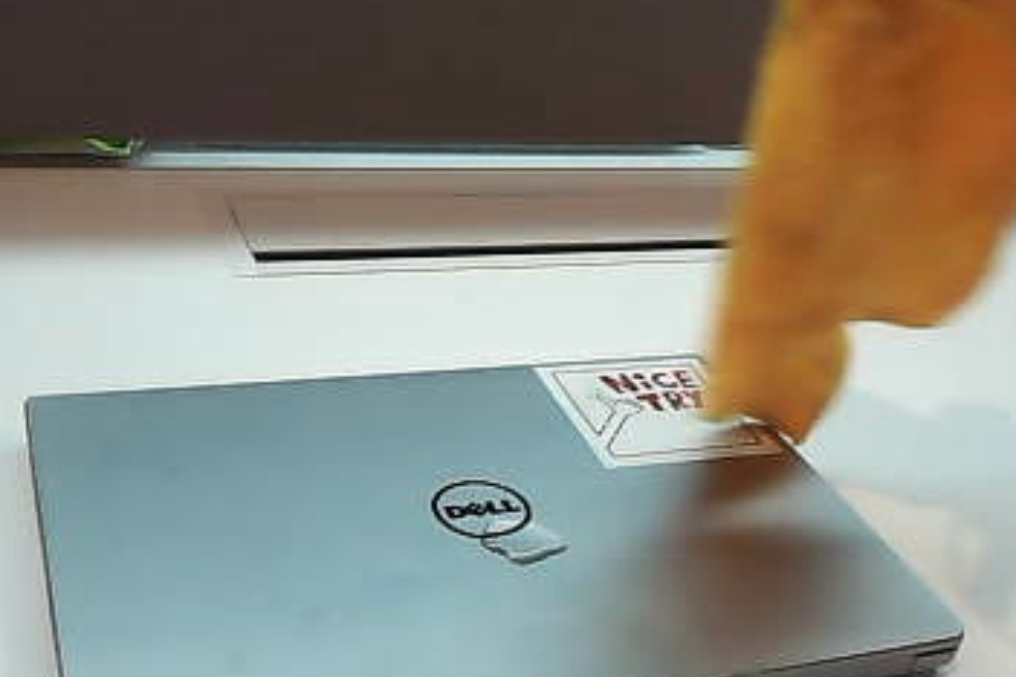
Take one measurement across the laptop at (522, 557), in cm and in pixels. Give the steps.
Physical size ≈ 32.0 cm
Endpoints: (54, 619), (855, 513)
Apparent size = sqrt((855 - 54)^2 + (619 - 513)^2) = 808 px
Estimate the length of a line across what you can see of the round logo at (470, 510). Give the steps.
Physical size ≈ 4.0 cm
Endpoints: (432, 510), (531, 510)
Apparent size = 531 - 432 = 99 px
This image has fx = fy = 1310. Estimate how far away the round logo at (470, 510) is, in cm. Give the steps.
Distance from the camera = focal length * physical size / apparent size = 1310 * 4.0 / 99 = 52.9 cm
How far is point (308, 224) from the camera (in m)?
0.786
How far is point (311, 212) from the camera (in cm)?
80.3
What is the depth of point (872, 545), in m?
0.547
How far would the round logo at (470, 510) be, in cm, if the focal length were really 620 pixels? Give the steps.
Distance from the camera = focal length * physical size / apparent size = 620 * 4.0 / 99 = 25.1 cm
